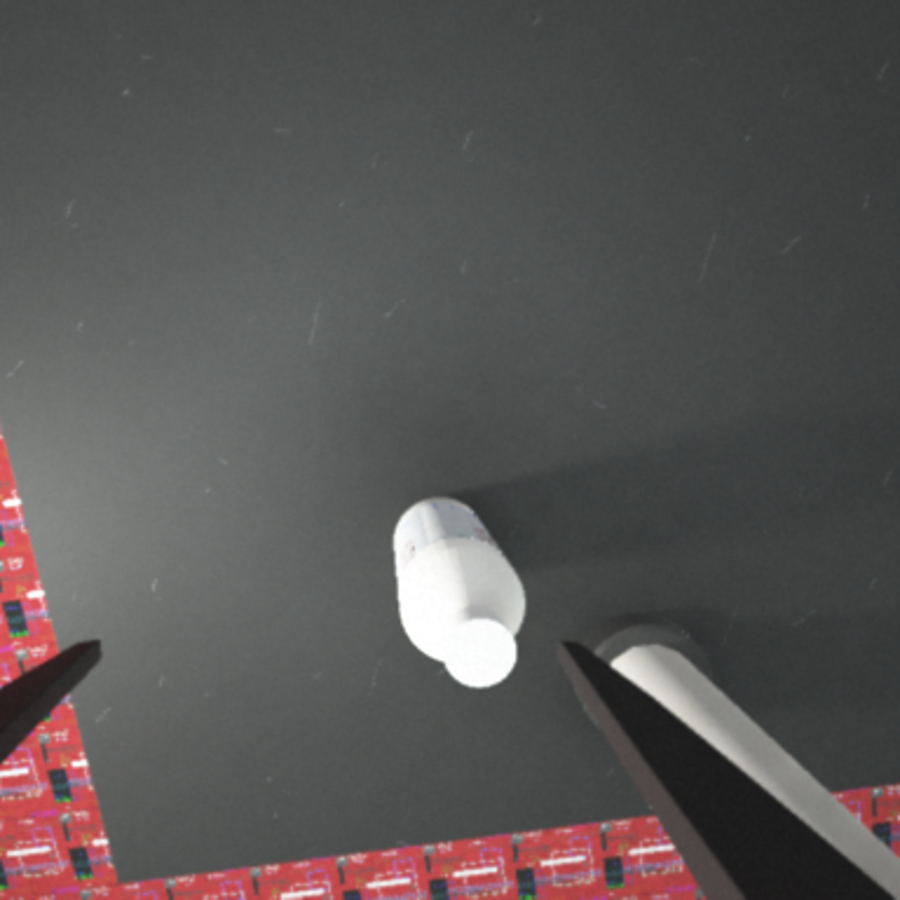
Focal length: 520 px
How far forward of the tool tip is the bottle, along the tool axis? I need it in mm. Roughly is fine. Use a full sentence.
The bottle lies ahead of the gripper tips, along the gripper axis, by 128 mm.

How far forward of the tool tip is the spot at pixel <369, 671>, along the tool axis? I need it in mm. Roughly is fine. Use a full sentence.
The spot at pixel <369, 671> lies ahead of the gripper tips, along the gripper axis, by 252 mm.

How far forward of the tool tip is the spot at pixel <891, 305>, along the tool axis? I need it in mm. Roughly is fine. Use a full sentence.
The spot at pixel <891, 305> lies ahead of the gripper tips, along the gripper axis, by 251 mm.

